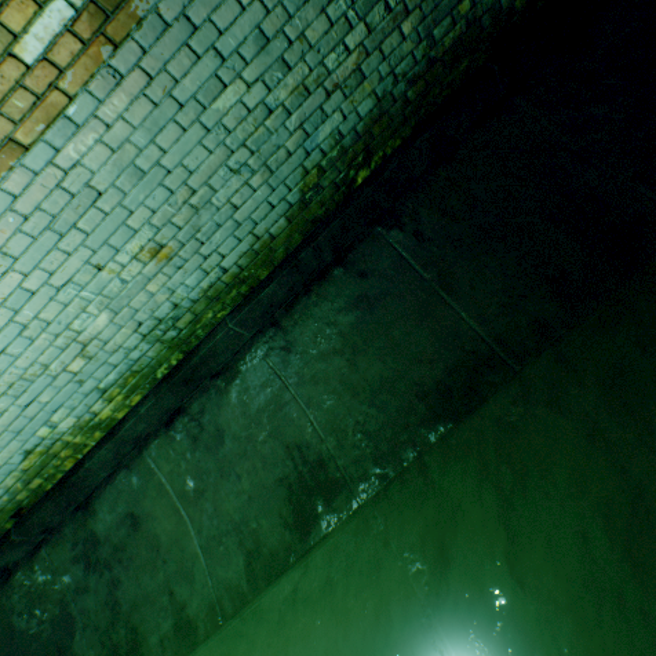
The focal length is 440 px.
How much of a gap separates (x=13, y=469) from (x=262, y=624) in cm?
209

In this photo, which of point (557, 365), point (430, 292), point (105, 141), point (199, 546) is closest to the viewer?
point (105, 141)

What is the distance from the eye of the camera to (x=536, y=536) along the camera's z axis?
2374 millimetres

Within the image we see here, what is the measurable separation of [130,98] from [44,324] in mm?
1449

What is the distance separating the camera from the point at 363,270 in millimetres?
3113

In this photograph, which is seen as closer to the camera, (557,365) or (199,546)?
(557,365)

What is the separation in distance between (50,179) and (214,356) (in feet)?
5.32

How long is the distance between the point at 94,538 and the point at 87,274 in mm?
2328

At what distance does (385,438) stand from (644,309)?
168 centimetres

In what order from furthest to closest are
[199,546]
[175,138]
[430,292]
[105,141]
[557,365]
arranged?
1. [199,546]
2. [430,292]
3. [557,365]
4. [175,138]
5. [105,141]

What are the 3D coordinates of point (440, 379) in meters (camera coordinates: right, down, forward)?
(0.71, 0.31, 2.80)

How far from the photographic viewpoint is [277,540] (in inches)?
121

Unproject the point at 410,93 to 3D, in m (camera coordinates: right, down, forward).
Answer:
(0.53, -1.51, 2.67)

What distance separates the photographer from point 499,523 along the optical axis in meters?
2.49

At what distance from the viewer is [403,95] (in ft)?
8.75

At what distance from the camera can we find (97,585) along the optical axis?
3710 mm

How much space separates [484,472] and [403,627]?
953mm

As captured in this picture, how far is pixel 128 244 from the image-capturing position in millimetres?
2559

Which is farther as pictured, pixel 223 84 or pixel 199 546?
pixel 199 546

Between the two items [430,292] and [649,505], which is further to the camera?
[430,292]

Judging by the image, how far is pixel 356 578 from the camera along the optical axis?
2833 millimetres

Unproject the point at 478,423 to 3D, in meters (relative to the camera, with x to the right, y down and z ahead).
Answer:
(0.92, 0.57, 2.72)

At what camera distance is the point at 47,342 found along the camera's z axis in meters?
2.77
